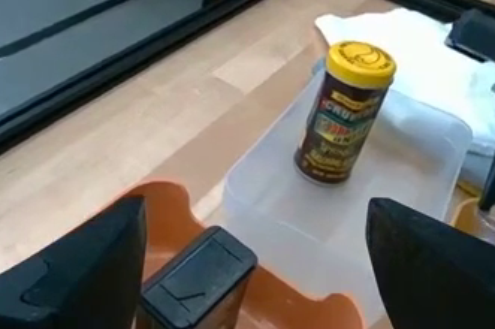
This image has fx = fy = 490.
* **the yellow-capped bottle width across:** 1.8 inches.
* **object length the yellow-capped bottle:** 4.6 inches.
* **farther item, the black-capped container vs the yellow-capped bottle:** The yellow-capped bottle.
